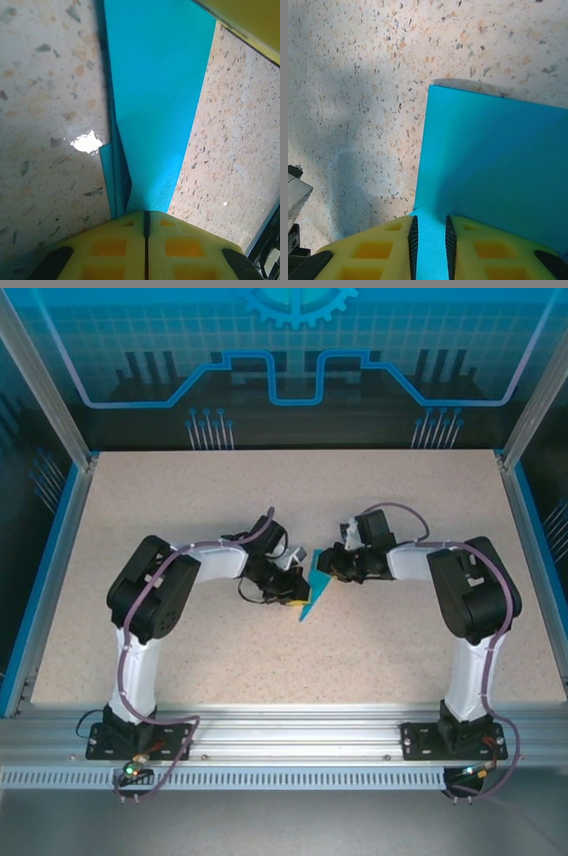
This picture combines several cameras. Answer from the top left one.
How big is the sideways gap from the hand to the blue paper at 154,87, and which way (millimeters)? A rough figure will do. Reply in plain English. 2 mm to the right.
The blue paper at 154,87 — depth (millimeters)? A rough figure will do. Reply in plain English. 73 mm, roughly.
The blue paper at 154,87 relative to the end effector axis, up/down, as seen from the wrist camera (millimeters)? A rough figure will do. Reply in plain English. Shift 54 mm up to line up.
